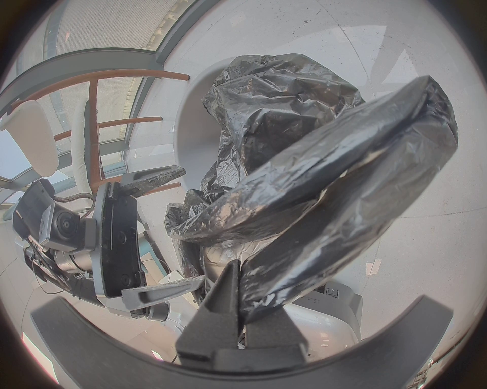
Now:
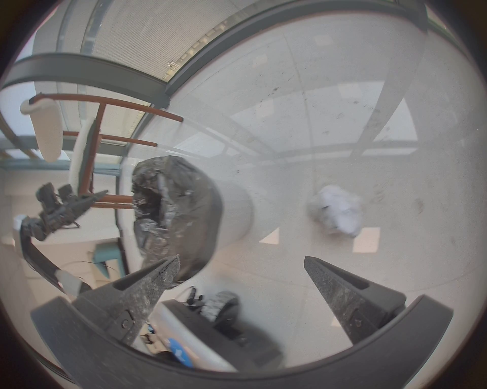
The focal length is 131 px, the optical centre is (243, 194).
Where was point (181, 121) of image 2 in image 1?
[188, 79]
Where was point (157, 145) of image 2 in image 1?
[162, 119]
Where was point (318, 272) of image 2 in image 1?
on the gripper
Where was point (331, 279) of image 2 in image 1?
on the gripper
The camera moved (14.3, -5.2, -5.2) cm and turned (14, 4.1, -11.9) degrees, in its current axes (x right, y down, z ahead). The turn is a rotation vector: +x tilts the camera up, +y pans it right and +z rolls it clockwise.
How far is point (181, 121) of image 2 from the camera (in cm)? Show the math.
Same point in image 1: (188, 79)
Lens distortion: too large to triangulate
Estimated depth ≈ 59.4 cm
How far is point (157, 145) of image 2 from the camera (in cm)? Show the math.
Same point in image 1: (162, 119)
Lens distortion: too large to triangulate
Estimated depth ≈ 79.0 cm
